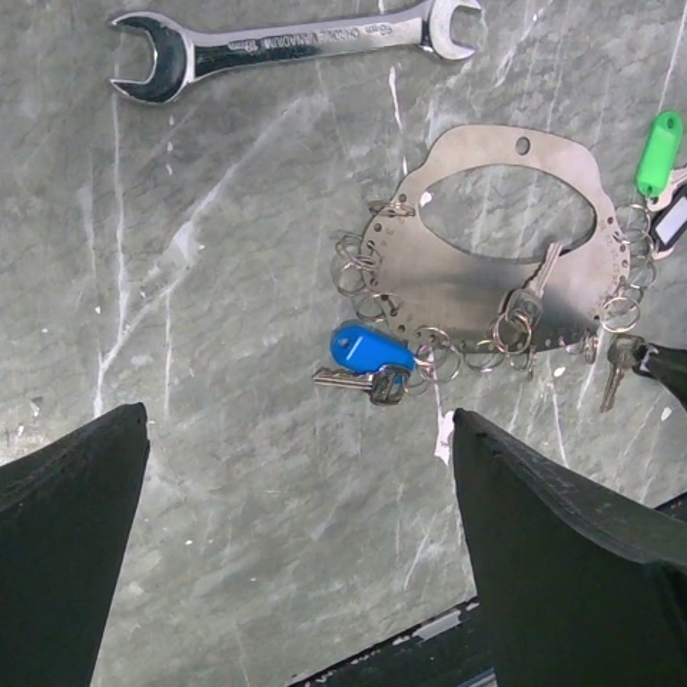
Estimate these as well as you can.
how far in front of the tool tip is the silver wrench, along the approach
I need it in centimeters. Use a full sentence.

The fingertips would draw level with the silver wrench after a forward move of 16.9 centimeters.

The silver plate seen at column 448, row 285 sideways from the fingers: how far (centimeters)? Use a full sentence.

The TCP must translate sideways to align with the silver plate seen at column 448, row 285, by 7.0 centimeters to the right.

Please say whether the silver wrench lies to the right of the robot's hand. True or false?

false

In image terms, is the blue-tagged key seen at column 364, row 349 left of the end effector? True or false?

false

